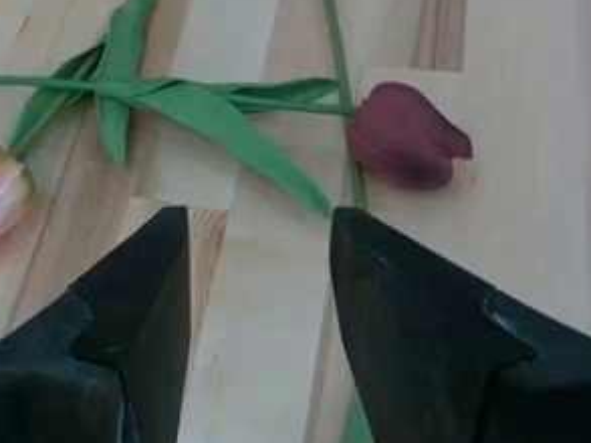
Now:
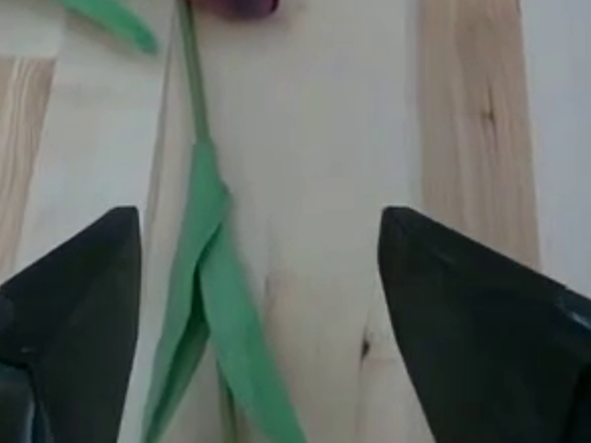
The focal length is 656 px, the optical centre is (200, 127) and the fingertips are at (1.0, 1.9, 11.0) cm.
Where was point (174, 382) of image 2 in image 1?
out of view
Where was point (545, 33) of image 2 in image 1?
out of view
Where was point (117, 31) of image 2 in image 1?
[290, 190]
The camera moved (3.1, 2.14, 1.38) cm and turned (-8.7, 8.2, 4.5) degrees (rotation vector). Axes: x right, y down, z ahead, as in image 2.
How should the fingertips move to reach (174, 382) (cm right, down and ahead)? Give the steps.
Same point in image 1: out of view, so can't triangulate
Depth ≈ 21.1 cm
Right of the camera = (x - centre x) × depth / focal length = (174 - 200) × 21.1 / 656 = -0.8 cm
Down from the camera = (y - centre y) × depth / focal length = (382 - 127) × 21.1 / 656 = 8.2 cm
From the fingertips = (right, down, depth) - fingertips = (-0.8, 8.2, 21.1) - (1.0, 1.9, 11.0) = (-1.8, 6.3, 10.1) cm
Between the fingers? no
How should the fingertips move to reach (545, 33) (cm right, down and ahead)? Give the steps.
Same point in image 1: out of view, so can't triangulate
Depth ≈ 24.5 cm
Right of the camera = (x - centre x) × depth / focal length = (545 - 200) × 24.5 / 656 = 12.9 cm
Down from the camera = (y - centre y) × depth / focal length = (33 - 127) × 24.5 / 656 = -3.5 cm
From the fingertips = (right, down, depth) - fingertips = (12.9, -3.5, 24.5) - (1.0, 1.9, 11.0) = (11.9, -5.4, 13.5) cm
Between the fingers? no
